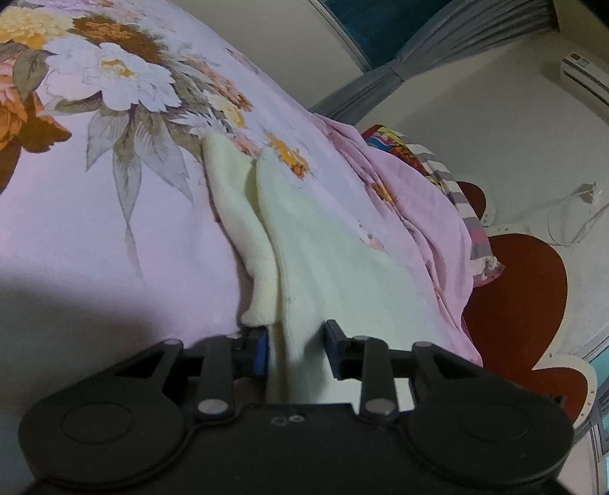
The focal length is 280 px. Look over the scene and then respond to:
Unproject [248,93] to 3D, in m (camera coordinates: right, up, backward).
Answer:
(-0.082, 0.261, -0.395)

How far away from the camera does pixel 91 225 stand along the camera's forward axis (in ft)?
0.28

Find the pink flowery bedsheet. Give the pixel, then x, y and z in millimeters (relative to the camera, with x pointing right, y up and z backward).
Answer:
[95,213], at (-81, 17, -90)

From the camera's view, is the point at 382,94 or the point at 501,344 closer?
the point at 501,344

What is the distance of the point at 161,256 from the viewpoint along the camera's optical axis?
109mm

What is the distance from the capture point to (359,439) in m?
0.05

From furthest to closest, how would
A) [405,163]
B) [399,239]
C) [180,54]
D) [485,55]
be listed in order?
[485,55], [405,163], [399,239], [180,54]

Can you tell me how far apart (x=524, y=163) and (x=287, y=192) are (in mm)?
1543

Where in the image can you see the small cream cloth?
(327, 267)

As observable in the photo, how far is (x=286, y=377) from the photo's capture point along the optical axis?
11.4 cm

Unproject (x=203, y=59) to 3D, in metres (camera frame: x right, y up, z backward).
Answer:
(-0.140, 0.288, -0.323)

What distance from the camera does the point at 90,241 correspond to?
8.3 cm

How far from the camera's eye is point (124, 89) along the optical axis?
142 mm

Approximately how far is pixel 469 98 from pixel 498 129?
1.188 feet

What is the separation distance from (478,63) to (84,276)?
2348 millimetres

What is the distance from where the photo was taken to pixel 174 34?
0.29 metres

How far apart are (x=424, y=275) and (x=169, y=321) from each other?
703 millimetres

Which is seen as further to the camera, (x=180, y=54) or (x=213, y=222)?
(x=180, y=54)

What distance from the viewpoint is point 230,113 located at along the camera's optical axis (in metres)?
0.27
